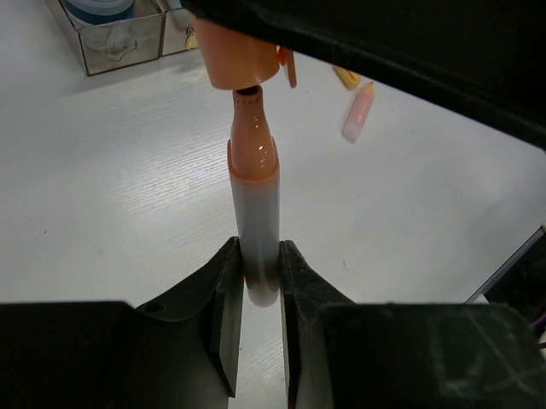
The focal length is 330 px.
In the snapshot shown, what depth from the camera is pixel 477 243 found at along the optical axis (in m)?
0.480

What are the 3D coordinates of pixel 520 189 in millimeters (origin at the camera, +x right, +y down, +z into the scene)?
(412, -33, 554)

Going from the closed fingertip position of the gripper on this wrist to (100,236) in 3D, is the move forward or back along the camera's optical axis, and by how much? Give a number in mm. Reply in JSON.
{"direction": "forward", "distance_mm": 143}

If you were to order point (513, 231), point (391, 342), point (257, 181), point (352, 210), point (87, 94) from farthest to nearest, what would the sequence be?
point (513, 231), point (352, 210), point (87, 94), point (257, 181), point (391, 342)

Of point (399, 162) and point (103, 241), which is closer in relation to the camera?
point (103, 241)

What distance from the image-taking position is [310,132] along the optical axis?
1.359ft

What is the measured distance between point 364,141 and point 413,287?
0.199 metres

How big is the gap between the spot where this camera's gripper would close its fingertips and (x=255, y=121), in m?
0.078

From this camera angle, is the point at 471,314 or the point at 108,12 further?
the point at 108,12

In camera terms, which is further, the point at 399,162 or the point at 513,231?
the point at 513,231

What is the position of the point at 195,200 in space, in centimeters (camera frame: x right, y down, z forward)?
(-8.0, -0.9, 33.5)

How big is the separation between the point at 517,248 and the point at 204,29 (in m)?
0.601

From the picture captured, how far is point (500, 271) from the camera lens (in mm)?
484

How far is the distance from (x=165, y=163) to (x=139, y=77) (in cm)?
9.8

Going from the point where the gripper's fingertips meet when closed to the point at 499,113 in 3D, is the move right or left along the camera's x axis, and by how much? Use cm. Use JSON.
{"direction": "right", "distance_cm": 4.7}

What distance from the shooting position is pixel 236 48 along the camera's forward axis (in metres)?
0.068

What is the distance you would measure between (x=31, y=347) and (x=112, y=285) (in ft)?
0.937

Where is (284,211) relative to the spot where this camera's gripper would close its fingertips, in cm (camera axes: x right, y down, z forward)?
(1.6, -1.4, 22.1)

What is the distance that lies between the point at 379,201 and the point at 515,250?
0.262 meters

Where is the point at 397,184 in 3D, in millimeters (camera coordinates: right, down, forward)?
(165, -34, 449)

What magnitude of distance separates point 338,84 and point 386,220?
0.194 metres

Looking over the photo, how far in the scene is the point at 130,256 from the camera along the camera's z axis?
0.298 m

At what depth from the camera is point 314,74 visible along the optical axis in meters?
0.442

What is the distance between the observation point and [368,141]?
0.449 m

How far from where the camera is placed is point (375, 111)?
469 millimetres

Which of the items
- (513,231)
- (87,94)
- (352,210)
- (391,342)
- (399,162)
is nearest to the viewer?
(391,342)

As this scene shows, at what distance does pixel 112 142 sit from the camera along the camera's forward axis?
317 millimetres
